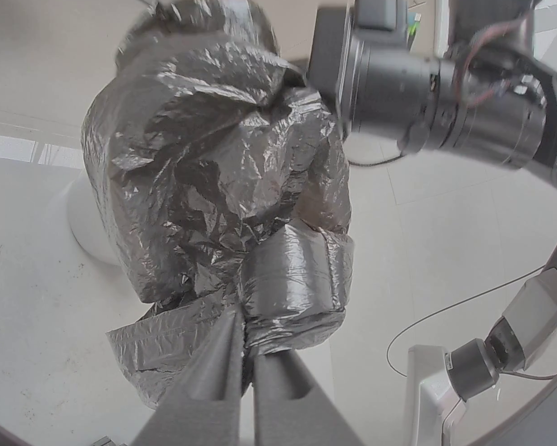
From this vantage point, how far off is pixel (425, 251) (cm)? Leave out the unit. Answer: 88.6
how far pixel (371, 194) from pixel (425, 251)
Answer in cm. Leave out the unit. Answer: 32.4
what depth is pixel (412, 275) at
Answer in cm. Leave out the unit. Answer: 90.9
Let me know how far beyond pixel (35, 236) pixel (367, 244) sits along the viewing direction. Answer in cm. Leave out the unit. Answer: 78.7
